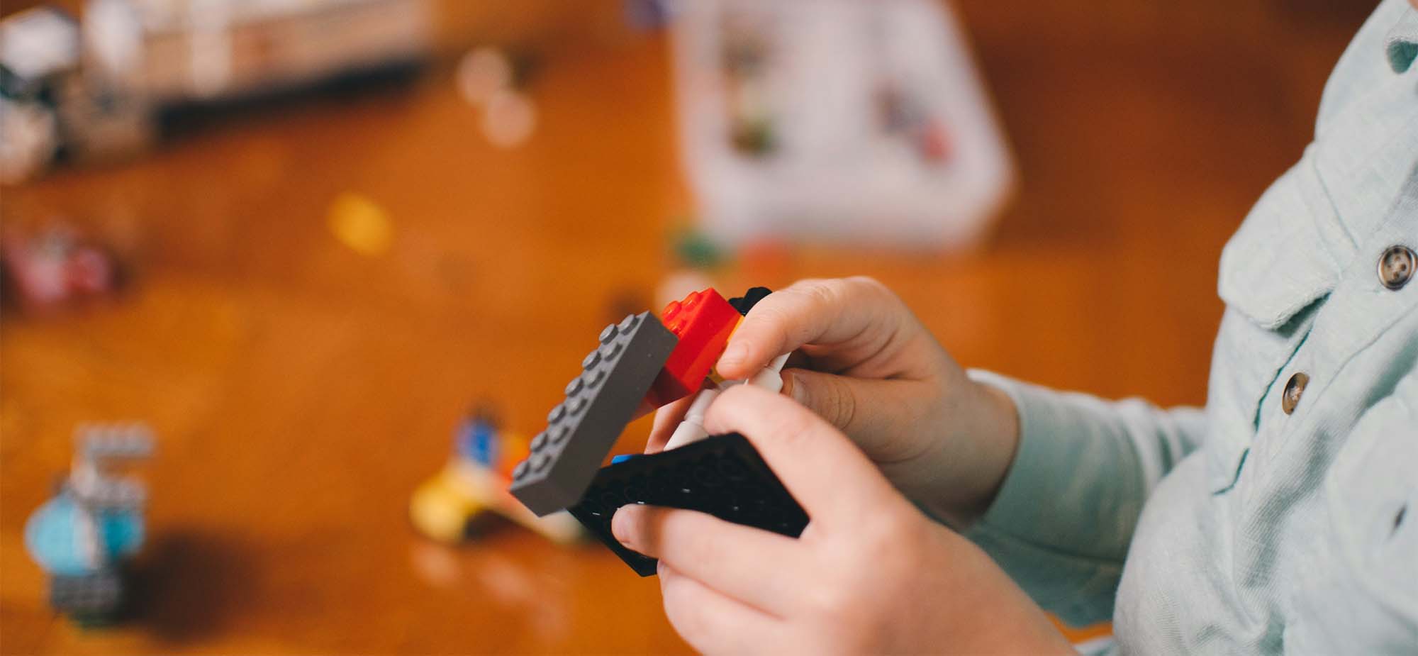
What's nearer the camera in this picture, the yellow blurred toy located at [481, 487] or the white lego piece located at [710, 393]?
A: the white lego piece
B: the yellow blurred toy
A
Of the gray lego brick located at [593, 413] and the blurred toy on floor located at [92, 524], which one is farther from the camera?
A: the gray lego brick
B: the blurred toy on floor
B
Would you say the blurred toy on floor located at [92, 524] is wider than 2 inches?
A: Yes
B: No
B
